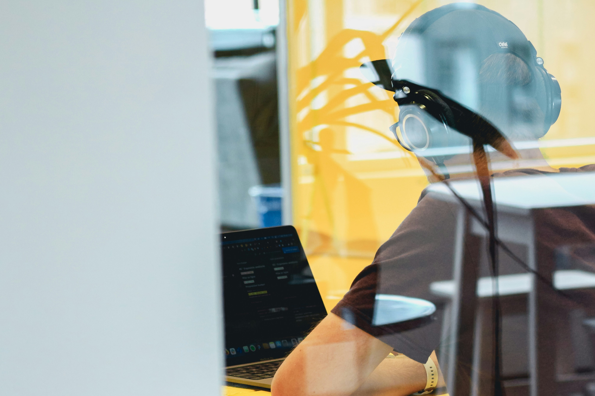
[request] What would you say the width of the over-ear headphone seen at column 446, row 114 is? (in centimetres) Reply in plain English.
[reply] To fit around the over-ear headphone seen at column 446, row 114, the fingers should spread 17.0 centimetres.
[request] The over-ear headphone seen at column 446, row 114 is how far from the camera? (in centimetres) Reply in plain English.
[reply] Along the camera's viewing axis, the over-ear headphone seen at column 446, row 114 is 114.1 centimetres out.
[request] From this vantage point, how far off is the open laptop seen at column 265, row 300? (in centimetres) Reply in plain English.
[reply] The open laptop seen at column 265, row 300 appears at a camera distance of 116.3 centimetres.
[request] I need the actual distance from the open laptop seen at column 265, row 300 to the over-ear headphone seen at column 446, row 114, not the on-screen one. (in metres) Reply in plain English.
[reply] Taking depth into account, the open laptop seen at column 265, row 300 and the over-ear headphone seen at column 446, row 114 are 0.317 metres apart.
